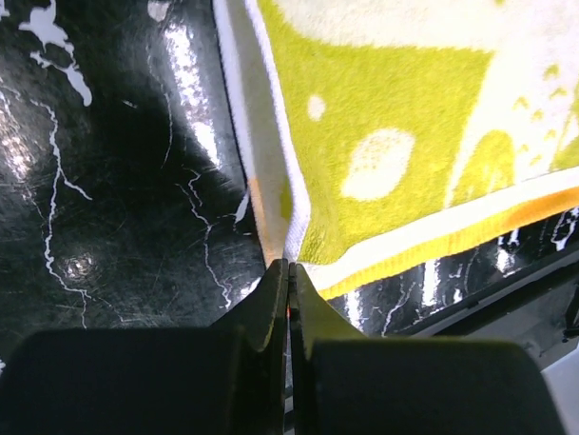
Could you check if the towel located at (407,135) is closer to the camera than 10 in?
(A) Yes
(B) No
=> A
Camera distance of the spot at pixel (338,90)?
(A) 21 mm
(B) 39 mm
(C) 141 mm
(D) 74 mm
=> C
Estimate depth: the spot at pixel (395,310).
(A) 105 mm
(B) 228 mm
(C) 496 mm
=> B
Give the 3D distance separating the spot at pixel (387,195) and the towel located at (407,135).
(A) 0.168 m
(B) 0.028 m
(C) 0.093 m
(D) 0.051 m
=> B
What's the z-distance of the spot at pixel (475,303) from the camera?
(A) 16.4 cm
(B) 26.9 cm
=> B
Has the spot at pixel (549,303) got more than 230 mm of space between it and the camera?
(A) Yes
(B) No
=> A
